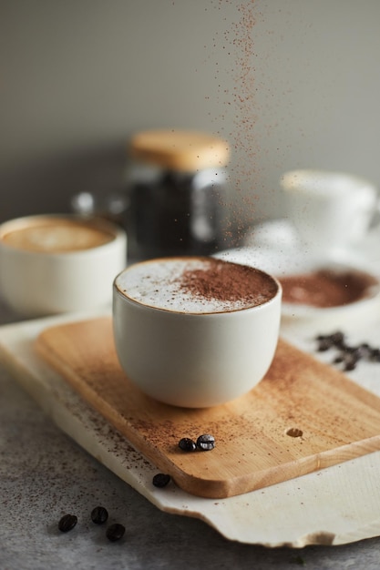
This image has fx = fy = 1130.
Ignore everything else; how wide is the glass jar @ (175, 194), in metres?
0.088 m.
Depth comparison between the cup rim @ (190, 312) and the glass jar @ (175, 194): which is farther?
The glass jar.
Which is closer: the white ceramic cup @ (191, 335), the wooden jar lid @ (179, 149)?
The white ceramic cup.
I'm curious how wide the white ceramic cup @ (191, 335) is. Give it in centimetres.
9.2 cm.
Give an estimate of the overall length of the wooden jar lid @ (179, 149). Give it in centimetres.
9.0 cm.
